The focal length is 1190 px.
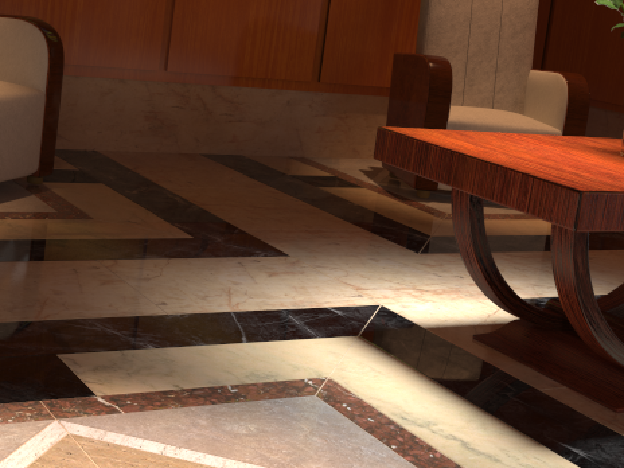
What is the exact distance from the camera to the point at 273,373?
2.71 metres

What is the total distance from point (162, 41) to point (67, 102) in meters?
0.50

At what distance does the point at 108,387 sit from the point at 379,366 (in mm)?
684

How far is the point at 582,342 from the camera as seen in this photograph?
3110mm

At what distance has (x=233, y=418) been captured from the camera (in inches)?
95.1

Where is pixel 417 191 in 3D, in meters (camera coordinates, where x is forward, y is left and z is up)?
(5.06, -0.45, 0.18)

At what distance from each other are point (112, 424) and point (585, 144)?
1.53 meters

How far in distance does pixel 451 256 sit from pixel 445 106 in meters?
1.06

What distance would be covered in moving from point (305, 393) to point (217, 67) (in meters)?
2.96

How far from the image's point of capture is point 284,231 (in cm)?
410

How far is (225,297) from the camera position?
3233 millimetres

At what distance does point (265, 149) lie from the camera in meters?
5.62

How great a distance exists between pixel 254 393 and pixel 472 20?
3180 mm

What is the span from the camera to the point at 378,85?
5816 millimetres

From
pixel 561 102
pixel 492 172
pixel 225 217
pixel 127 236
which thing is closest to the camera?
pixel 492 172

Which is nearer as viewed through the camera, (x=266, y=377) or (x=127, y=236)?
(x=266, y=377)

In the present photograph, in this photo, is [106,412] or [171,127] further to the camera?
[171,127]

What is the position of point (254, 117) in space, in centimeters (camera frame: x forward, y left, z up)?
(554, 27, 54)

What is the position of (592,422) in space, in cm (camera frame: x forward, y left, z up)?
(267, -62, -41)

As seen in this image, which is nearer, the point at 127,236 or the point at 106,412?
the point at 106,412

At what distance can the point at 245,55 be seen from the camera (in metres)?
5.39

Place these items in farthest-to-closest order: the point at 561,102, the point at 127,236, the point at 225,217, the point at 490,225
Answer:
the point at 561,102 → the point at 490,225 → the point at 225,217 → the point at 127,236

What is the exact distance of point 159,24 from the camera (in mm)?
5132
